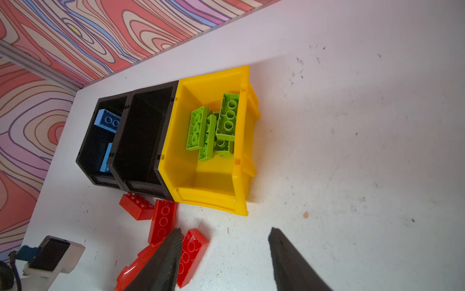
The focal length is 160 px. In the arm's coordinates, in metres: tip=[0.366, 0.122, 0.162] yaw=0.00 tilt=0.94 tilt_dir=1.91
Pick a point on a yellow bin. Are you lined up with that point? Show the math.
Yellow bin: at (208, 194)
Going straight down, the gripper lands at: (272, 228)
Error right in the image ≈ -0.074 m
Error up in the image ≈ 0.039 m
Image right, in the arm's axes = (cos(yaw), sin(yaw)) = (cos(0.00), sin(0.00)) = (1.000, 0.000)
Image up, in the arm's axes = (-sin(yaw), cos(yaw)) = (0.000, 1.000)
Move = error right · image right + error up · image up = -0.074 · (1.000, 0.000) + 0.039 · (0.000, 1.000) = (-0.074, 0.039) m
Goal = tip + move = (0.366, 0.122) + (-0.074, 0.039) = (0.292, 0.161) m
Distance to move = √((-0.074)² + 0.039²) = 0.084 m
Lined up (within 0.02 m)? 0.084 ≥ 0.02, so no
